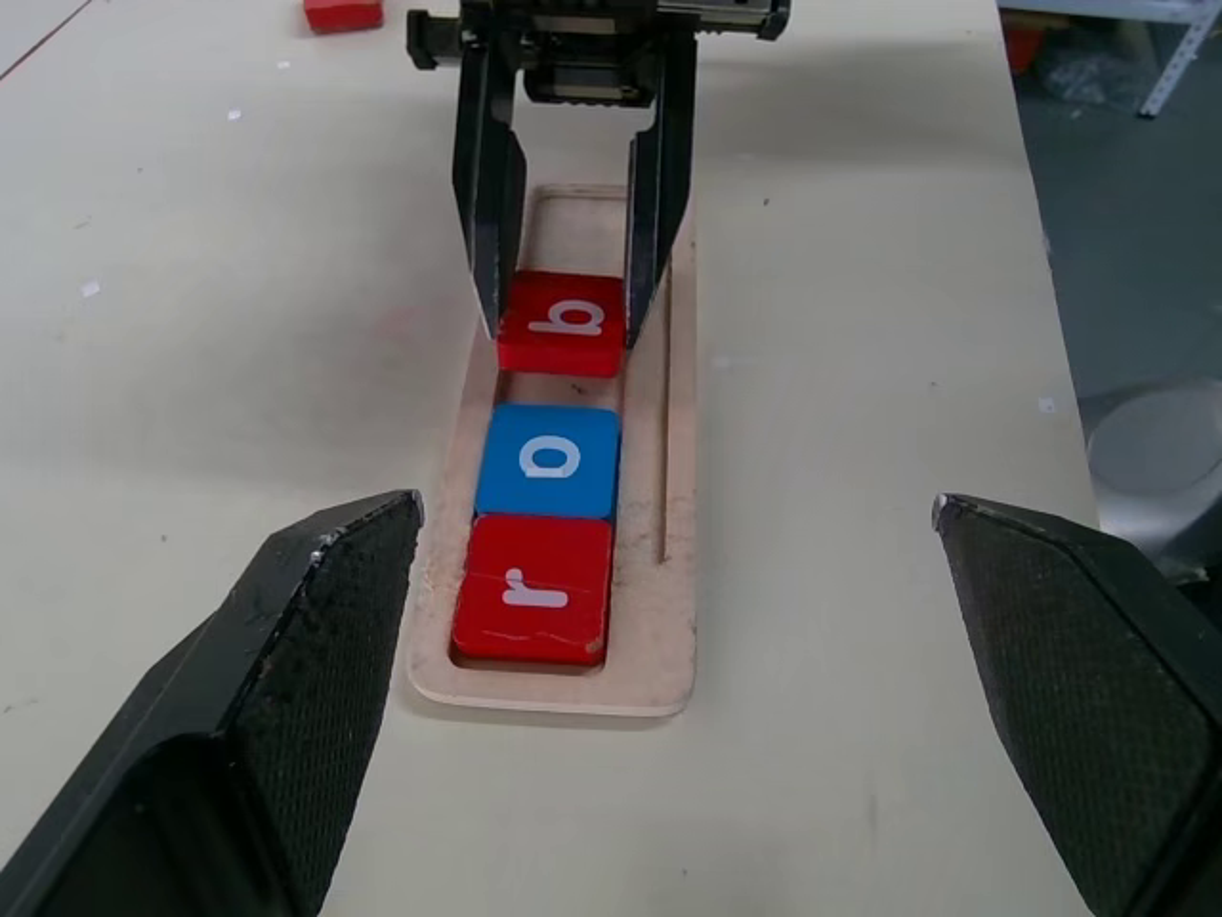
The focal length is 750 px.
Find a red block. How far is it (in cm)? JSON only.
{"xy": [537, 583], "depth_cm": 16.0}
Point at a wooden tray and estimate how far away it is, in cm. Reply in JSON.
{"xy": [575, 220], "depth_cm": 22.6}
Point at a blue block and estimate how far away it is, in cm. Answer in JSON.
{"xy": [548, 457], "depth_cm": 17.7}
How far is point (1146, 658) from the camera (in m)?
0.063
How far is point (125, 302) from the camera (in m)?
0.217
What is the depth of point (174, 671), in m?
0.062
